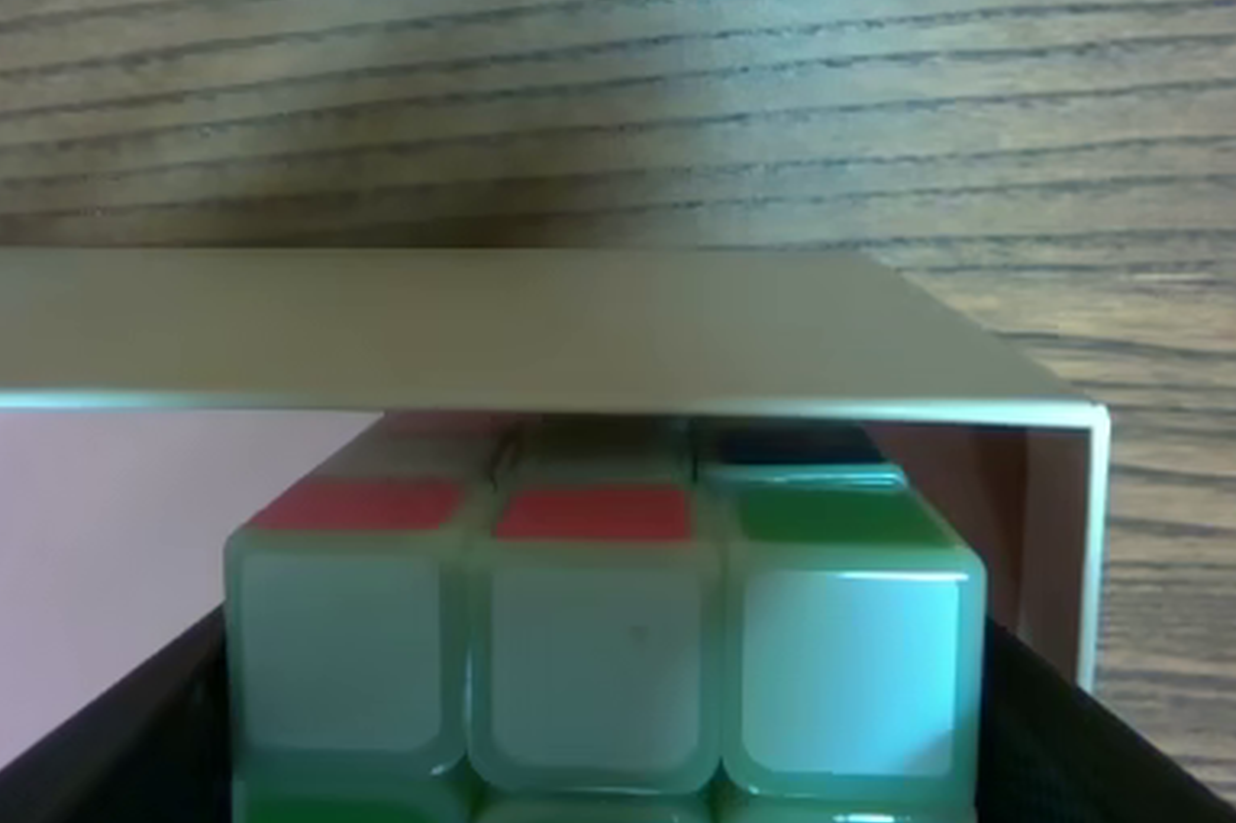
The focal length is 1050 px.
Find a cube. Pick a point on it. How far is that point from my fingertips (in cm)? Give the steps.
Where the fingertips would meet: at (582, 658), depth ≈ 9.5 cm
Cube: at (598, 553), depth ≈ 7.6 cm
Forward = object depth - fingertip depth = 7.6 - 9.5 = -1.9 cm
Right of the fingertips ≈ 0.1 cm
Down from the fingertips ≈ -1.4 cm
Distance = √(forward² + right² + down²) = √((-1.9)² + 0.1² + (-1.4)²) = 2.4 cm
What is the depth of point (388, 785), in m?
0.078
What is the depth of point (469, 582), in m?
0.076
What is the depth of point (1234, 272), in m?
0.180
